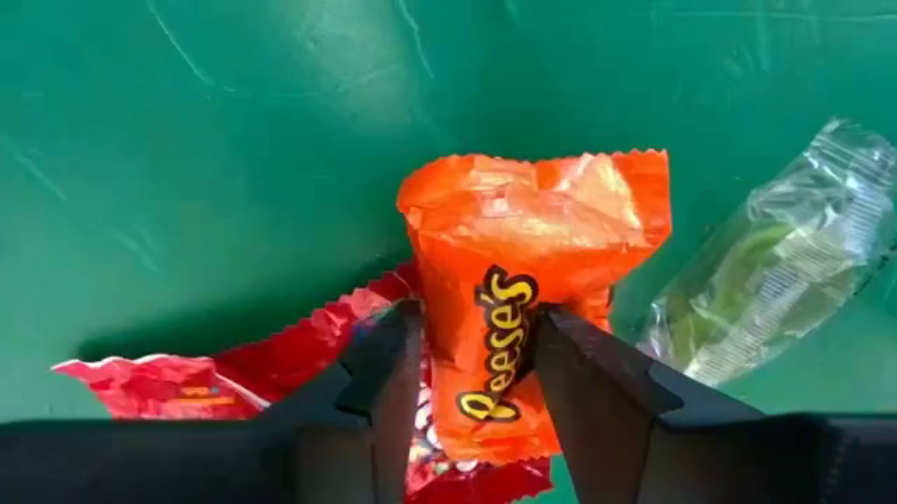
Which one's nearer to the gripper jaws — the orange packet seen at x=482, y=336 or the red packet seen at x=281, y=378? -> the orange packet
